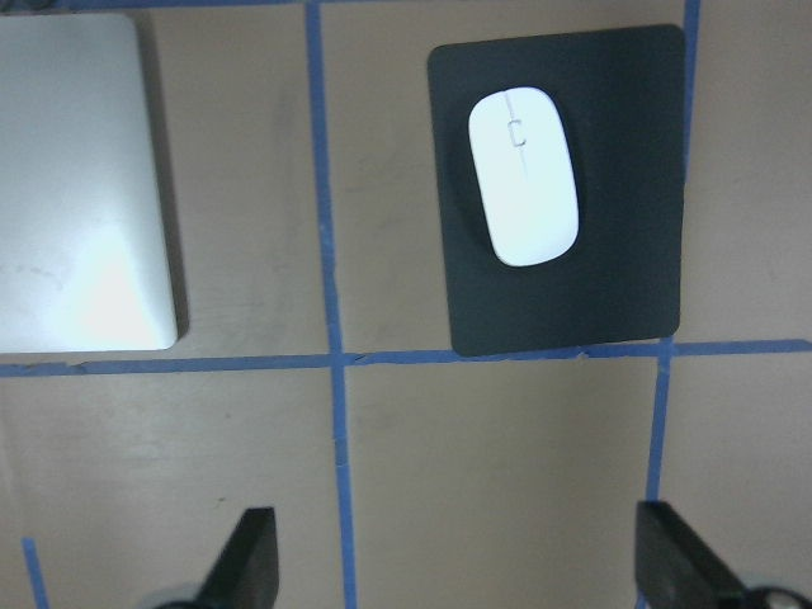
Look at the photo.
| the mouse approach depth from the jaw tips (centimeters) | 21.5 |
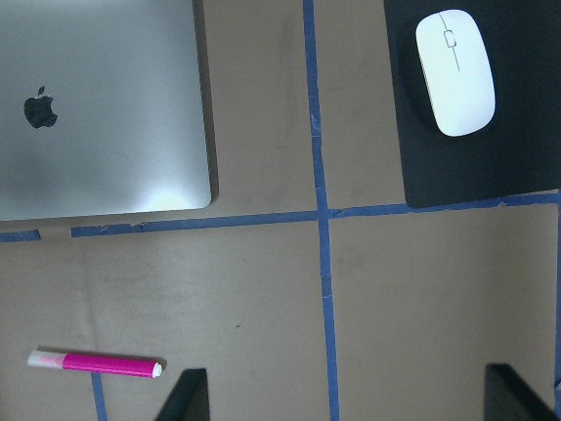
| the mouse approach depth from the jaw tips (centimeters) | 25.9 |
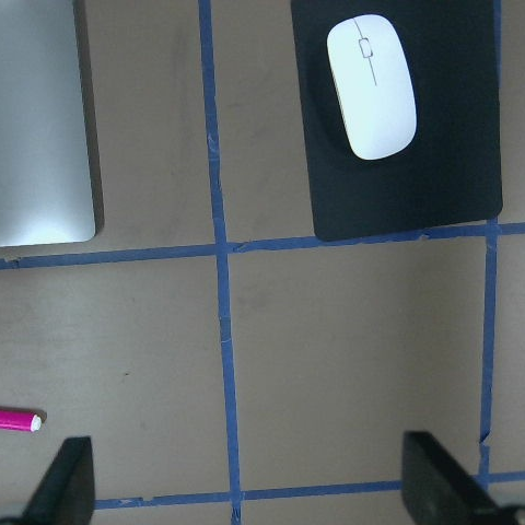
| the mouse approach depth from the jaw tips (centimeters) | 25.3 |
